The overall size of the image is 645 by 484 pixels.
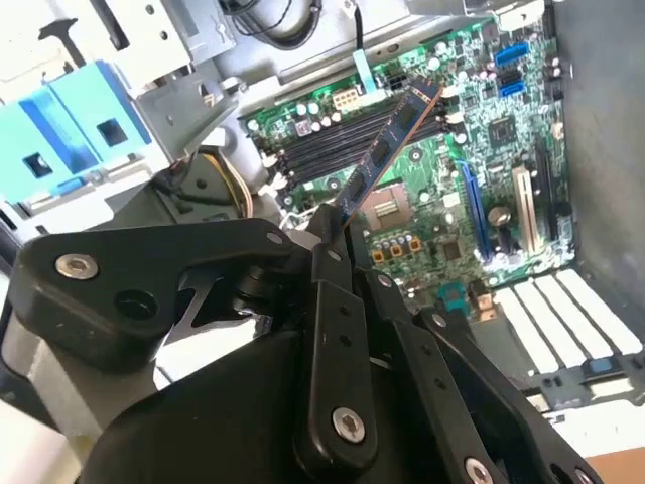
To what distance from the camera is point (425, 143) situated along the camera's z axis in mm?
334

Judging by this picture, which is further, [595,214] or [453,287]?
[453,287]

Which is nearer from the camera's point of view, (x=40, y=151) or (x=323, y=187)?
(x=40, y=151)

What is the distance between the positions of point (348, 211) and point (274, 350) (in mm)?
81

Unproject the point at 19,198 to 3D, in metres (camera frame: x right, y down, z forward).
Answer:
(-0.150, -0.021, 0.195)

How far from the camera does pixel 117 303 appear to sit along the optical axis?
0.220ft

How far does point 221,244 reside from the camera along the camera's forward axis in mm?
97

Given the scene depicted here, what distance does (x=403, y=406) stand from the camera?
7.9 cm

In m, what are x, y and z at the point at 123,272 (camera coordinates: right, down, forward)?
(-0.037, 0.006, 0.073)

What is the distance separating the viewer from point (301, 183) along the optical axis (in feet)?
1.138

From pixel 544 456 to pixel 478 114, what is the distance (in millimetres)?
295

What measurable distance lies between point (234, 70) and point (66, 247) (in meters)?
0.286

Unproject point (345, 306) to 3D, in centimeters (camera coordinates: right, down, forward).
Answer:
(0.5, 1.5, 9.2)

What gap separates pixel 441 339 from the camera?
106mm

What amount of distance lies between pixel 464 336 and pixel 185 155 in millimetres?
164

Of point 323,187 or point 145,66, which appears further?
point 323,187

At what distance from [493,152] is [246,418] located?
0.331 m

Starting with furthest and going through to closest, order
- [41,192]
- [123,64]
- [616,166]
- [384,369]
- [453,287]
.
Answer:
[453,287]
[616,166]
[41,192]
[123,64]
[384,369]

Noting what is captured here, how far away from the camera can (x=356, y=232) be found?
0.482 feet

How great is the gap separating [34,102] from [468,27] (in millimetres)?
279

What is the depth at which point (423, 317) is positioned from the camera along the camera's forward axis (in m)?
0.113

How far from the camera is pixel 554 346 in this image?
1.074ft

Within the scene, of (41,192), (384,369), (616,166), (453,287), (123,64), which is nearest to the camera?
(384,369)
